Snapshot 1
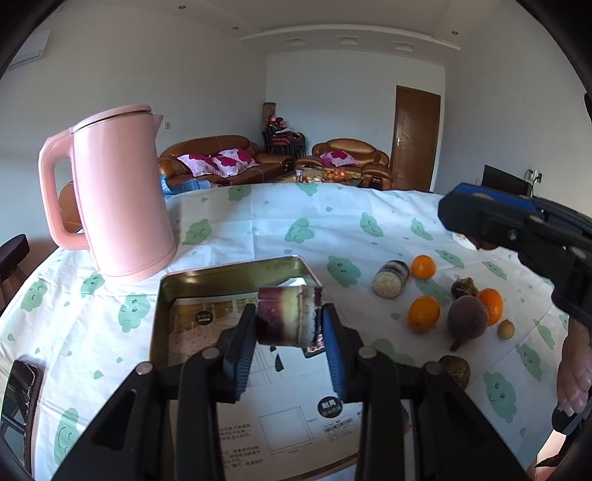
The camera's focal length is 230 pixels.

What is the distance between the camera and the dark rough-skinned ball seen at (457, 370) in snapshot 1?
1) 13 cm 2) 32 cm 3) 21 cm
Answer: 1)
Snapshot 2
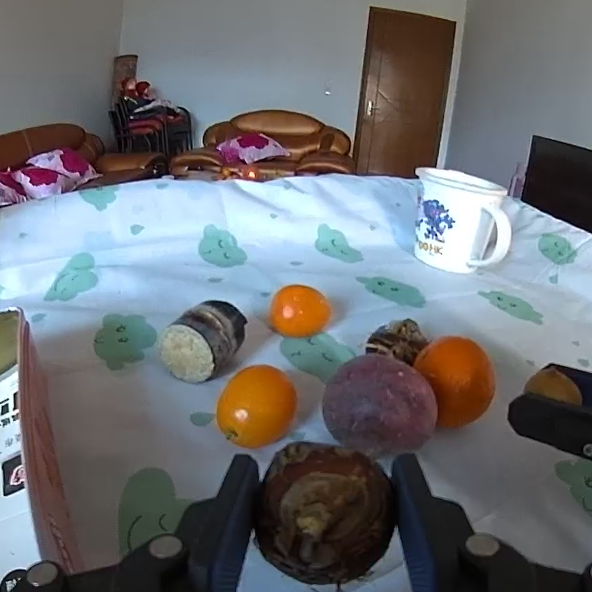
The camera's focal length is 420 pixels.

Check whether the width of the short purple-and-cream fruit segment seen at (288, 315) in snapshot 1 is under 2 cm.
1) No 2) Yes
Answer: 1)
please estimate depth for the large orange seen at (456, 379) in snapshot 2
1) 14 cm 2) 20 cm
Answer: 2)
